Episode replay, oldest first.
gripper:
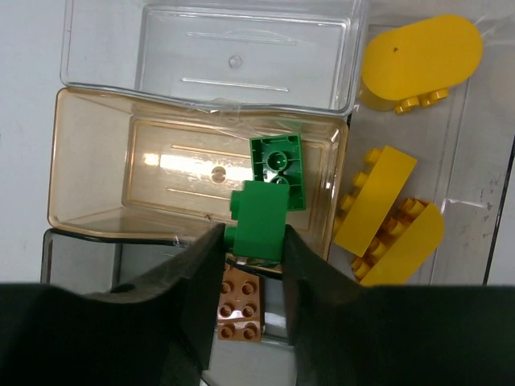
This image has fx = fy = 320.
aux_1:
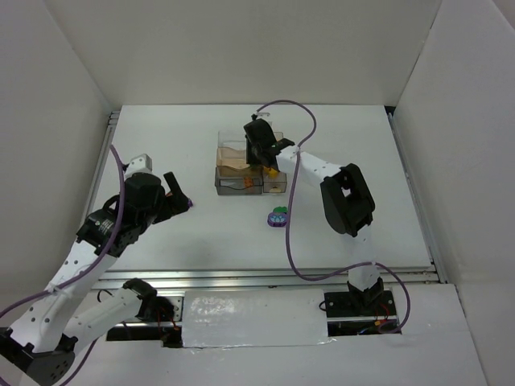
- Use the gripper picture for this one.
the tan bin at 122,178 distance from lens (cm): 23
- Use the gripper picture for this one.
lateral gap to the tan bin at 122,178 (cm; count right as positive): -10
